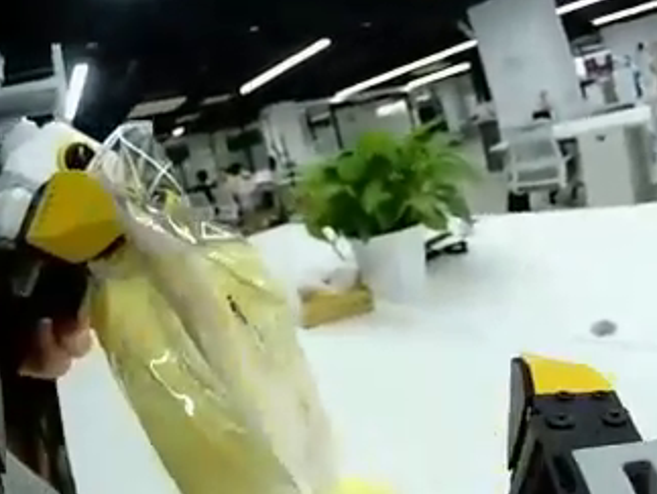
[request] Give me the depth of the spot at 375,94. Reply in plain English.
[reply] The spot at 375,94 is at a depth of 17.1 feet.
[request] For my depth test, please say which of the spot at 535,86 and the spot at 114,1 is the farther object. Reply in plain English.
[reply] Comparing the spot at 535,86 with the spot at 114,1, the object at greater depth is the spot at 535,86.
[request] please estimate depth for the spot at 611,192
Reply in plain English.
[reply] The photo places the spot at 611,192 at a depth of 8.3 feet.
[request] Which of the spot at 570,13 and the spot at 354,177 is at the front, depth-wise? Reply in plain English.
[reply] Of the spot at 570,13 and the spot at 354,177, the shallower in depth is the spot at 354,177.
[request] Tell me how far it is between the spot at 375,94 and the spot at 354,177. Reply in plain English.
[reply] In the real scene, the spot at 375,94 and the spot at 354,177 are separated by 15.8 feet, point to point.
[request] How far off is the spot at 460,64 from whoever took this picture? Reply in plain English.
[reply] The depth of the spot at 460,64 is 16.7 feet.
